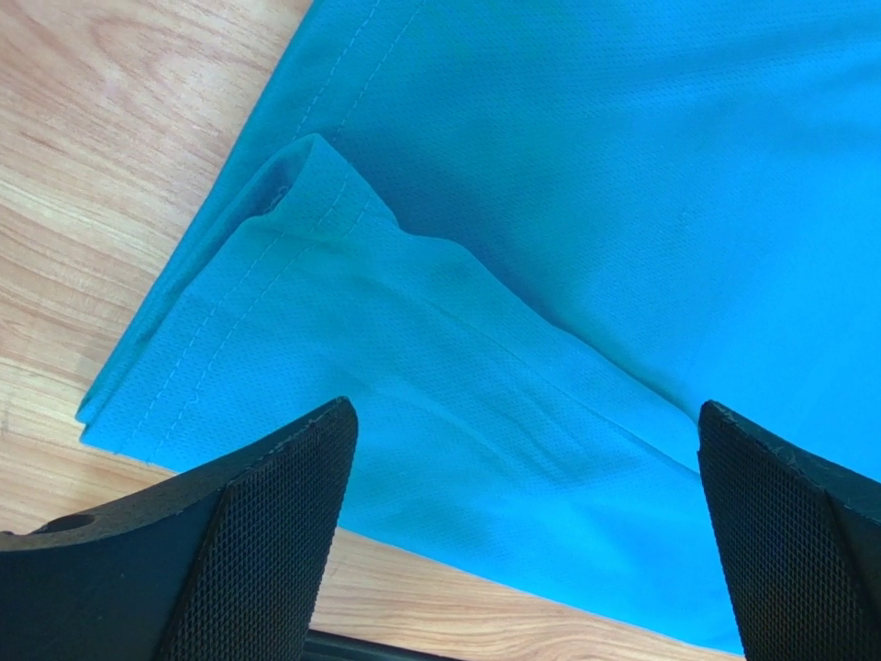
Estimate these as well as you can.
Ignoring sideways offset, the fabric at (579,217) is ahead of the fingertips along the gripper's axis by 6 centimeters.
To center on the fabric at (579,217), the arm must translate right.
